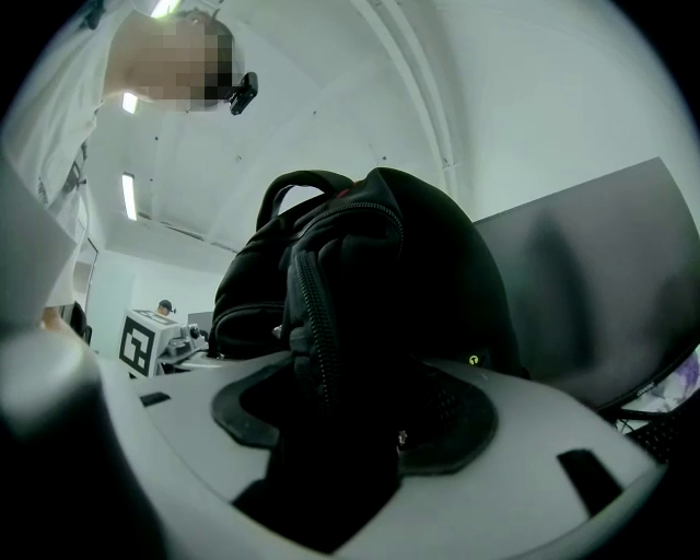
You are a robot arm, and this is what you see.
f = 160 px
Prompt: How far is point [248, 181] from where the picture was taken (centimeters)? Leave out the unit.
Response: 216

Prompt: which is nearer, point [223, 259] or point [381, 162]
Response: point [381, 162]

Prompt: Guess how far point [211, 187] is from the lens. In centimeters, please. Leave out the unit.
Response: 206

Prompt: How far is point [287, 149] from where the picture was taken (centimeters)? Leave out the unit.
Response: 181

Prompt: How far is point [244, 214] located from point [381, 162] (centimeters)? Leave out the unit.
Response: 271

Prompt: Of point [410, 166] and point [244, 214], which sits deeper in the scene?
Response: point [244, 214]

